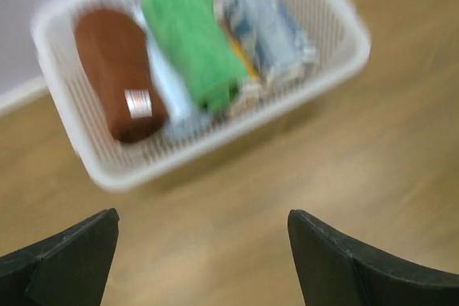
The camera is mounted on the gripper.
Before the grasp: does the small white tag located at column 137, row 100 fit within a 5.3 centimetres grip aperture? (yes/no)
Yes

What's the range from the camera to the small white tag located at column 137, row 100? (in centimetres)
34.2 centimetres

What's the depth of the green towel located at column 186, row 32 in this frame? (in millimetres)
349 millimetres

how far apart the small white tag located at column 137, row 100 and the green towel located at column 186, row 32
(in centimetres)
9.5 centimetres

